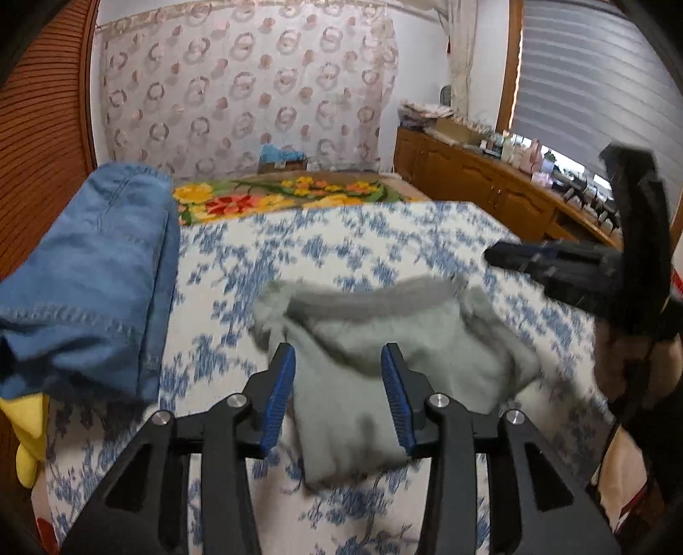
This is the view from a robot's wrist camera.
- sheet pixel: (342, 239)
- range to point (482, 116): 151.2 cm.
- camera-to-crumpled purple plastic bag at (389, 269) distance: Not in view.
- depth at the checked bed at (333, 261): No checked bed in this image.
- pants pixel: (348, 405)
